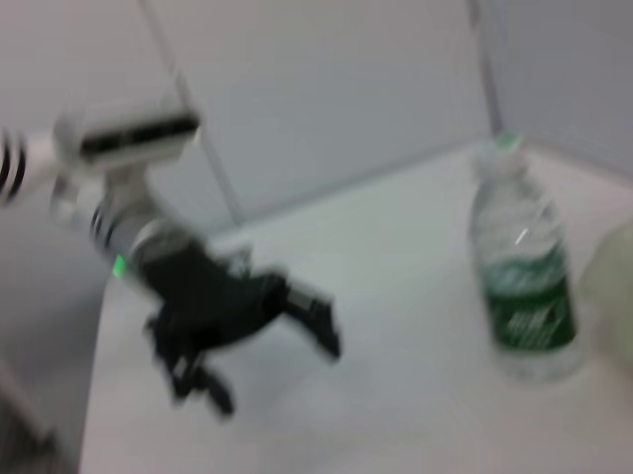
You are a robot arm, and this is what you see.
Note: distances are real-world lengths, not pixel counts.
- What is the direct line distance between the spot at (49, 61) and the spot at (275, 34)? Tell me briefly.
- My estimate is 27.2 centimetres.
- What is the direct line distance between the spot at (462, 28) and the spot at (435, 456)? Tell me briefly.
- My estimate is 61.2 centimetres.
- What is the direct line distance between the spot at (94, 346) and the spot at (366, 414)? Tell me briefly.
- My estimate is 60.4 centimetres.
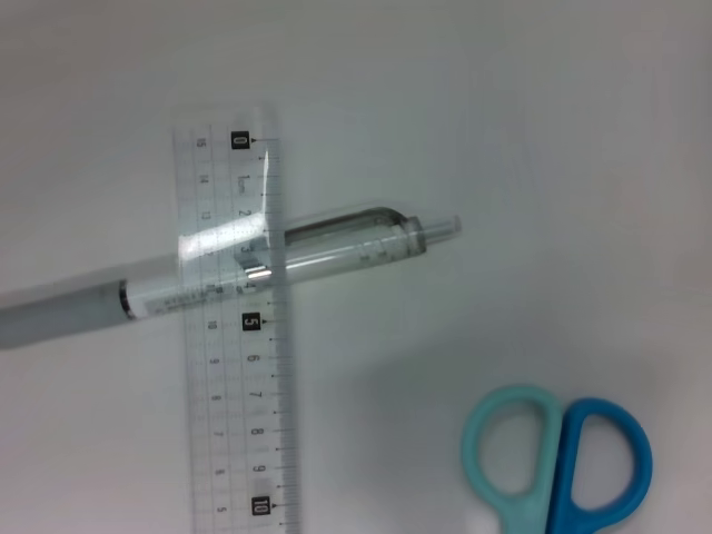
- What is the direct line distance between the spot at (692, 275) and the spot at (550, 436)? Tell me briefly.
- My estimate is 6.3 centimetres.
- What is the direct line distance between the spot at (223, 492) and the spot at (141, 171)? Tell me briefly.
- My estimate is 9.5 centimetres.
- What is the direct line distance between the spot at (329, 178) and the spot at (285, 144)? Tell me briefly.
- My estimate is 1.7 centimetres.
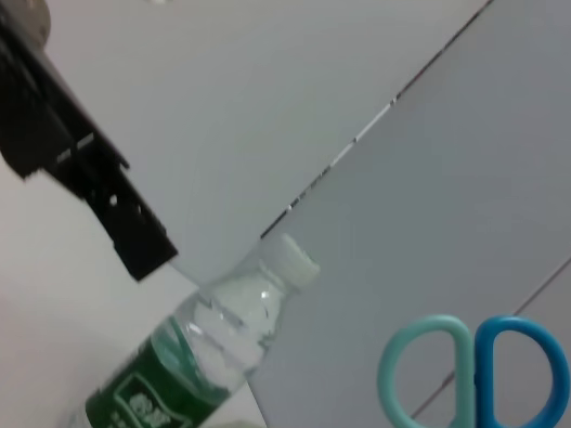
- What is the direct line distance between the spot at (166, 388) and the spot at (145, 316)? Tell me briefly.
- My estimate is 32.1 centimetres.
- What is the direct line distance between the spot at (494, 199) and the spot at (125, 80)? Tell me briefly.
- My estimate is 44.0 centimetres.
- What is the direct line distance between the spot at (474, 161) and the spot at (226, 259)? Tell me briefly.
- My estimate is 37.0 centimetres.
